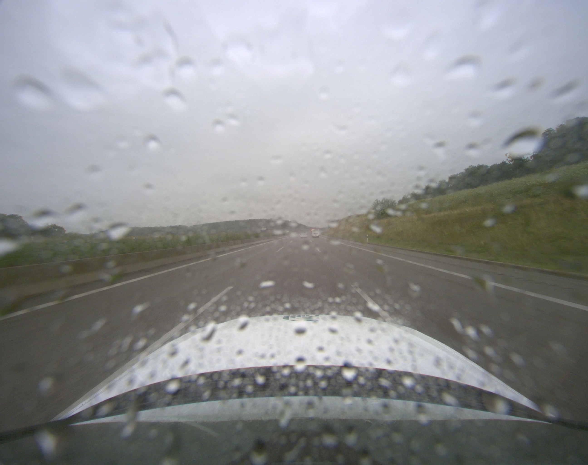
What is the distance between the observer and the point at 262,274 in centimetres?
820

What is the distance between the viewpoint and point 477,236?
15.9m

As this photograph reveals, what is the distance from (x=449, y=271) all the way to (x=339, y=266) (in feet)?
13.3

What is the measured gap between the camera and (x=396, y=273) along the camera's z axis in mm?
7900

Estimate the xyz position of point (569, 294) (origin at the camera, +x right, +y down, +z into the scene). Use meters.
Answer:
(6.17, 1.42, 5.01)

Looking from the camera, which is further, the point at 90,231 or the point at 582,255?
the point at 582,255

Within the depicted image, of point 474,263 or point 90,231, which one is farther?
point 474,263

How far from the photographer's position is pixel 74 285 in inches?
261

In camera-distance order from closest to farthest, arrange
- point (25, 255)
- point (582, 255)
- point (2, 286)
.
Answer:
point (2, 286)
point (25, 255)
point (582, 255)

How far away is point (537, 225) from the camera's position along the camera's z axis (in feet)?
41.2

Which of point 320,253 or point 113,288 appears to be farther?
point 320,253

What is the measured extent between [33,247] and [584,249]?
65.1ft

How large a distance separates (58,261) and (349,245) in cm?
2266

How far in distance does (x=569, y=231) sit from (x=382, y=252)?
8822mm

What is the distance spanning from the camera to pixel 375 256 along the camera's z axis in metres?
13.1

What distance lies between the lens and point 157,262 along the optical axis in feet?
34.6

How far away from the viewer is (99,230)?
858 cm

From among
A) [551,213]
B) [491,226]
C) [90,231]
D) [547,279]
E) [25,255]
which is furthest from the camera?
[491,226]

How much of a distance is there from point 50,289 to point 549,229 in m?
21.0

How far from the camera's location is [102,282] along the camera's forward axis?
23.8 feet

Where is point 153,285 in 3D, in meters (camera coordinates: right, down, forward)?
(-4.38, 1.61, 6.67)

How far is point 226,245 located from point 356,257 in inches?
495

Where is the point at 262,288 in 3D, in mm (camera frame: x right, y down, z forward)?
(-989, 1557, 6115)
